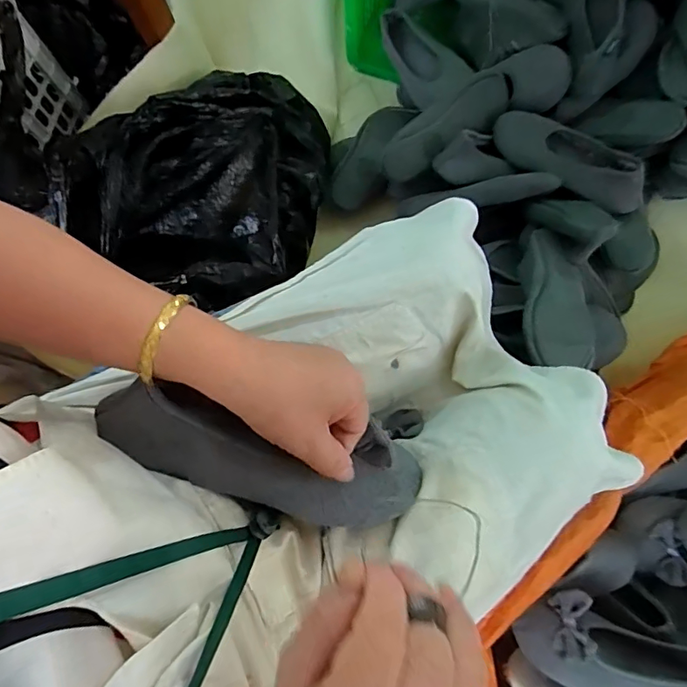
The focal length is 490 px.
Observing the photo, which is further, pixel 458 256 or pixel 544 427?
pixel 458 256

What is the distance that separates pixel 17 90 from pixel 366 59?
596mm

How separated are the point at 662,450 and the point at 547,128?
49.5 cm

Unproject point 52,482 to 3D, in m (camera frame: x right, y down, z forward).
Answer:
(-0.123, 0.059, 0.208)

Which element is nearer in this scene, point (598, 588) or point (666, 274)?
point (598, 588)

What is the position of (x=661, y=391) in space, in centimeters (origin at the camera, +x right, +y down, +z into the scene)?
(40.5, 6.1, 63.0)

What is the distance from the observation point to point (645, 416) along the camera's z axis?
1.926 feet

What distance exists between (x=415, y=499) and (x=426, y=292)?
0.170 m

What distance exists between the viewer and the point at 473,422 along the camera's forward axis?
1.362ft

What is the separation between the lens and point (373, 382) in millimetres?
442

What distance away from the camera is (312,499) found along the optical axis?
356 mm

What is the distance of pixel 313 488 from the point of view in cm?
35.3

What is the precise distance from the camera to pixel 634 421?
0.591m

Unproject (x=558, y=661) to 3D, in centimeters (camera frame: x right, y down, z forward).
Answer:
(23.0, 34.0, 53.0)

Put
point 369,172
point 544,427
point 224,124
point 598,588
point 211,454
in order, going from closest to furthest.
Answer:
point 211,454 < point 544,427 < point 598,588 < point 224,124 < point 369,172

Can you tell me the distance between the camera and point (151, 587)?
0.237 metres

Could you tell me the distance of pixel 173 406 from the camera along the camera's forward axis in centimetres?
32.5

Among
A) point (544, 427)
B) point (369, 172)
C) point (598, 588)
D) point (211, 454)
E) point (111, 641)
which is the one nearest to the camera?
point (111, 641)

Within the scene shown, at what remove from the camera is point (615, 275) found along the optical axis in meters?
0.833

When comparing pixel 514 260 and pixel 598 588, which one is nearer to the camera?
pixel 598 588

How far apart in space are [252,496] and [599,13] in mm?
864

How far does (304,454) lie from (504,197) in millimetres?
590

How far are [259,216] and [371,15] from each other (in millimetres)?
548
